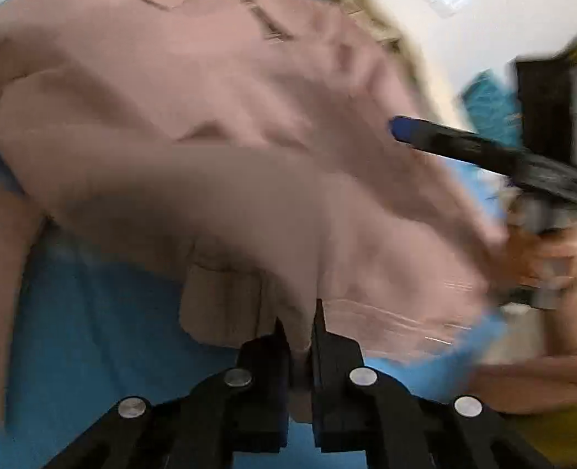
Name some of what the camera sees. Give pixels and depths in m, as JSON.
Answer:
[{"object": "dusty-pink zip jacket", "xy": [196, 111], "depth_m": 0.226}, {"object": "blue bedsheet", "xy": [85, 343], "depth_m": 0.130}]

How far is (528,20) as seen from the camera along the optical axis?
0.630 metres

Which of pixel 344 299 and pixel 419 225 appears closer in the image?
pixel 344 299

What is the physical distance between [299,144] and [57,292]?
214 mm

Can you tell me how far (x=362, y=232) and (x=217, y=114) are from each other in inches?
5.48

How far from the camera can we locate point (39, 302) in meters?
0.125

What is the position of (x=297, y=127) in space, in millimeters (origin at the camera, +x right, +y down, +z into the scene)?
(8, -94, 290)

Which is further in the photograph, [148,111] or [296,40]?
[296,40]

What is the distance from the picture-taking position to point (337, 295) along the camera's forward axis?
0.215 m

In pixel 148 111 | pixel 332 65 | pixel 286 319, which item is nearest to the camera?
pixel 286 319

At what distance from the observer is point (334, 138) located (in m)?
0.312

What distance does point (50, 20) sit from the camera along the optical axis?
150mm

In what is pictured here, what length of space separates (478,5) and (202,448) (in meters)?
0.870

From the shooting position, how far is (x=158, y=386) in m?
0.138

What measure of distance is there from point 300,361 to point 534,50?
1233 millimetres

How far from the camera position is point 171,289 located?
164mm

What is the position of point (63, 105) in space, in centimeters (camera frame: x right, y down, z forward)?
(-12.9, -7.2, 15.3)

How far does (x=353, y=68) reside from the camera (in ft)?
1.292
